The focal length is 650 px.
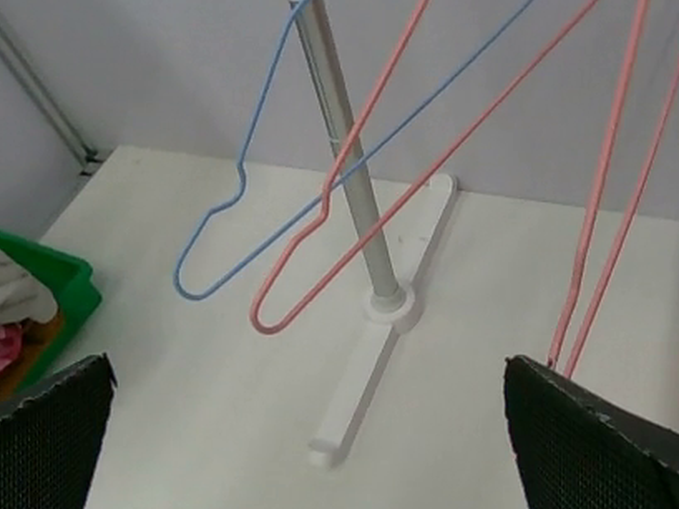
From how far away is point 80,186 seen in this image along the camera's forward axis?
1.05m

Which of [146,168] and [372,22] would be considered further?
[146,168]

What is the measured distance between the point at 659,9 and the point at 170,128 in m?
0.65

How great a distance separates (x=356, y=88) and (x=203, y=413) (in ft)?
1.28

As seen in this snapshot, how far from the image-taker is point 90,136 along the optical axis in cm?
106.0

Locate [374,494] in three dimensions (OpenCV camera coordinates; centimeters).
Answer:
(3.1, 21.5, 57.1)

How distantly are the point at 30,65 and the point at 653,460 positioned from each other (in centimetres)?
105.4

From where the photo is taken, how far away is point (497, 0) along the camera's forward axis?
57.3 cm

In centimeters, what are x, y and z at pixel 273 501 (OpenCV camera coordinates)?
(-6.2, 22.9, 59.1)

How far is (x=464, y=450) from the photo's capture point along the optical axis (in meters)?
0.58

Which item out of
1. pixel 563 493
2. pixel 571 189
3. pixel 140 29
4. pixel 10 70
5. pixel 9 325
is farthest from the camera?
pixel 10 70

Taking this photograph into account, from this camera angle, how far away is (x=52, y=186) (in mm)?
1050

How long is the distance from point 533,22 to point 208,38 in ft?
1.23

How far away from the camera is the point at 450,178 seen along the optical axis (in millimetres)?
765

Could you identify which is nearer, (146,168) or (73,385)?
(73,385)

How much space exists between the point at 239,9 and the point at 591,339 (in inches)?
19.51

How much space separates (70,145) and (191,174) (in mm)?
262

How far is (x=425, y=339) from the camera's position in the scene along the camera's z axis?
0.66 m

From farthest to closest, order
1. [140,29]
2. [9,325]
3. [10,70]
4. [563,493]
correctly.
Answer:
1. [10,70]
2. [140,29]
3. [9,325]
4. [563,493]

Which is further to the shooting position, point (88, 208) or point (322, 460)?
point (88, 208)

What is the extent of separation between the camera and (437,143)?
739 mm

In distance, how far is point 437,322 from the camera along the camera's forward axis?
0.67 m

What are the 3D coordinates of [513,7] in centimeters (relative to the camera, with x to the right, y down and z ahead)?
(15.0, -21.3, 57.2)
